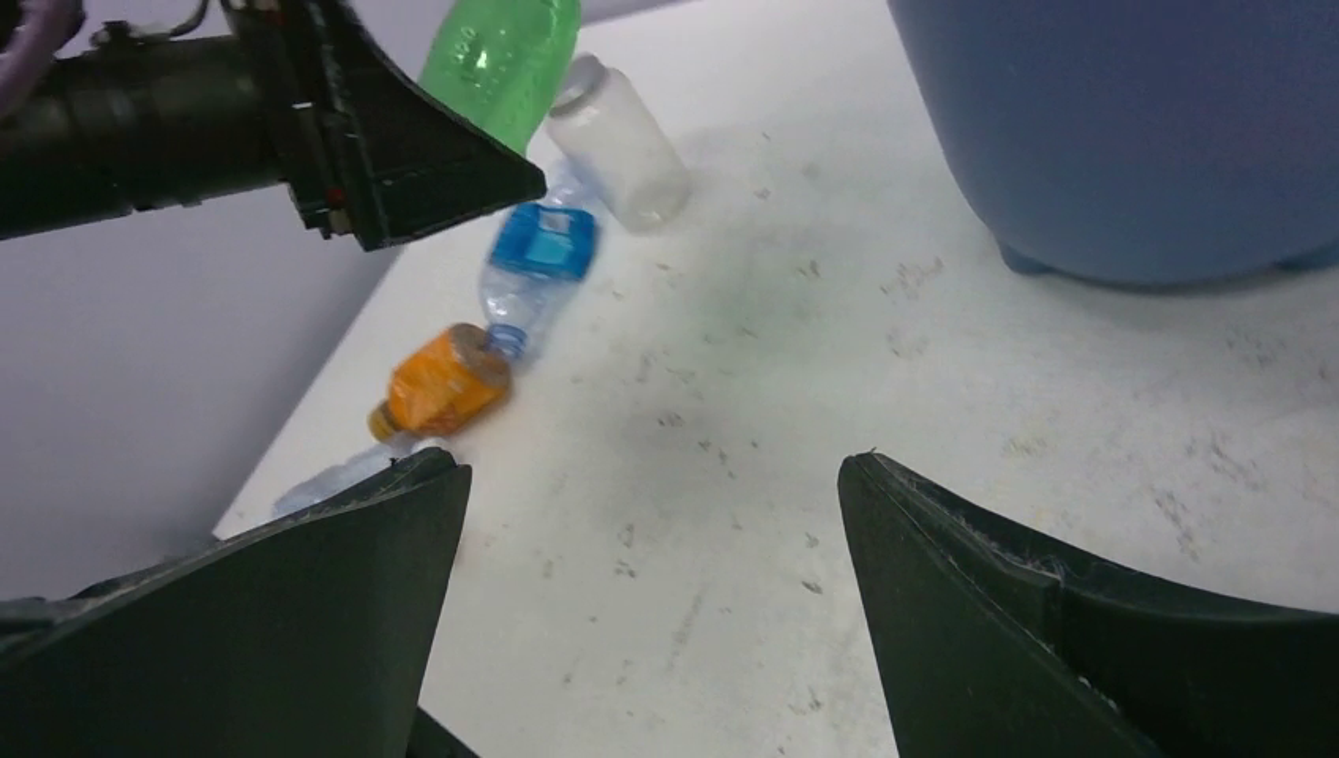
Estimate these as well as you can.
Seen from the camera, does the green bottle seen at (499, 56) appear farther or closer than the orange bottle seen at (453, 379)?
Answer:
closer
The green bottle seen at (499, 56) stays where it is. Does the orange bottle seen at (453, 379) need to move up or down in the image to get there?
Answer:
up
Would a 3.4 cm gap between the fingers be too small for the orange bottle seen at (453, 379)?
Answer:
Yes.
